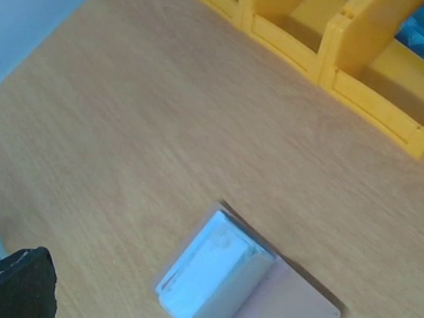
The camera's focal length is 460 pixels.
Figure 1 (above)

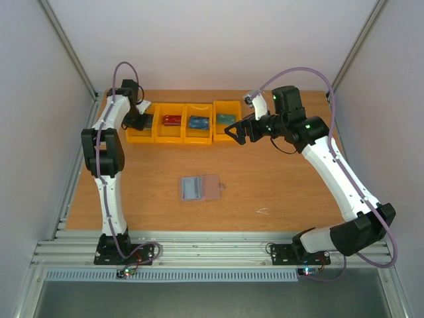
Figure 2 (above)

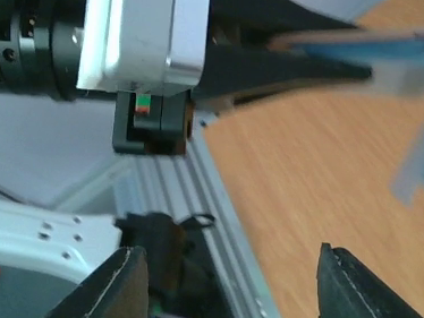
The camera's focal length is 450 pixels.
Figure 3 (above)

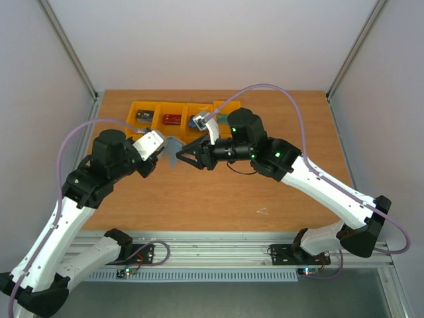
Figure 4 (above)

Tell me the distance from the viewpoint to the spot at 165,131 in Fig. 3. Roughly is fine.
It's about 16 cm away.
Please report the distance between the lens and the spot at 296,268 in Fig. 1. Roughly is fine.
41 cm.
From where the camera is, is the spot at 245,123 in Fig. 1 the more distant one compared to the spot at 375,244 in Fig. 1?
Yes.
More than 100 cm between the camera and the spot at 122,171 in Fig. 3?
No.
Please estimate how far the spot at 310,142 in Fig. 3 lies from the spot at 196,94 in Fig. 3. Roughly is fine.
My estimate is 43 cm.
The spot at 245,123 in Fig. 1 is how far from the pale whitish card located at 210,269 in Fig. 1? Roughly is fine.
Around 15 cm, point to point.
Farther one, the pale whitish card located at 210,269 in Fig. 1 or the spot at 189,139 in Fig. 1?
I think the spot at 189,139 in Fig. 1.
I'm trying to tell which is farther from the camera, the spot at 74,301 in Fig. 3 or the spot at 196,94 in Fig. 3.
I'd go with the spot at 196,94 in Fig. 3.
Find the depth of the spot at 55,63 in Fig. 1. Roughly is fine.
About 66 cm.
